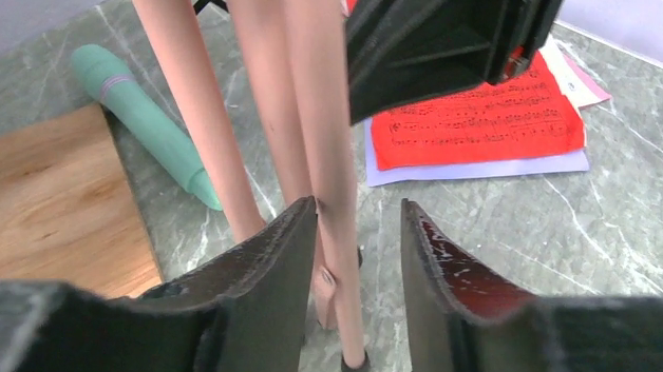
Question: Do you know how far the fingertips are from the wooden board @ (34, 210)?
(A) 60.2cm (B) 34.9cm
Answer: (B) 34.9cm

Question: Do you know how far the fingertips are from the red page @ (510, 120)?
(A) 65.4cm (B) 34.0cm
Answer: (B) 34.0cm

